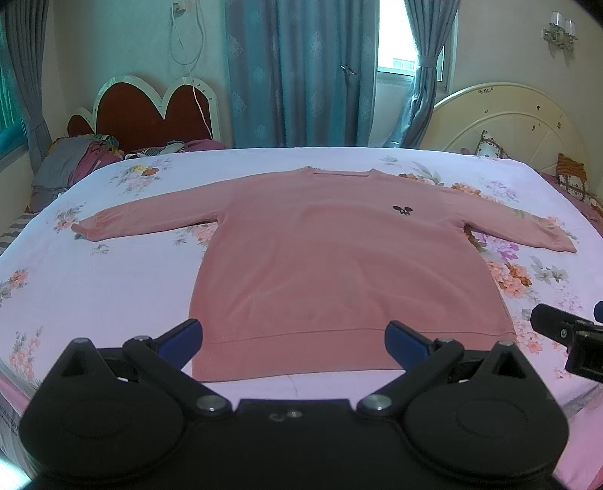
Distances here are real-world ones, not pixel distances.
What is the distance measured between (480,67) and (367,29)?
791mm

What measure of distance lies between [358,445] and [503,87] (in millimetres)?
2057

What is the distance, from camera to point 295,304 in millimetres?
383

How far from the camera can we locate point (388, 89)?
1.396 metres

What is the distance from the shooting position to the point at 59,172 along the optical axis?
124.0 cm

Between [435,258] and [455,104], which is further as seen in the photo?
[455,104]

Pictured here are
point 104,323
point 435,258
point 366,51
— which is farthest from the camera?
point 366,51

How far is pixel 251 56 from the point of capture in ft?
4.201

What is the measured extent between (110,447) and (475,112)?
78.28 inches

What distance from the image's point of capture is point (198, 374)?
0.999ft

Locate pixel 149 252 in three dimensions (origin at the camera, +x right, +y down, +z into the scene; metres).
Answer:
(-0.266, -0.006, 0.480)

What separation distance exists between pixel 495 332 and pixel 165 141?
6.435ft

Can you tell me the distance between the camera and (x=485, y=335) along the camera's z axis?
0.314 metres

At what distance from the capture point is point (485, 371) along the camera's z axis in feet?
0.224

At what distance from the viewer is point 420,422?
0.050 m

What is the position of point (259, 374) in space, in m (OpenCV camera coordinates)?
(-0.038, 0.139, 0.308)

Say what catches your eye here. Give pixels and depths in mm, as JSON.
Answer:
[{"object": "floral bed", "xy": [113, 283], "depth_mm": 419}, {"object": "pink sweater", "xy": [339, 264], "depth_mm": 438}]

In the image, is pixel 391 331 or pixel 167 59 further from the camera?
pixel 167 59
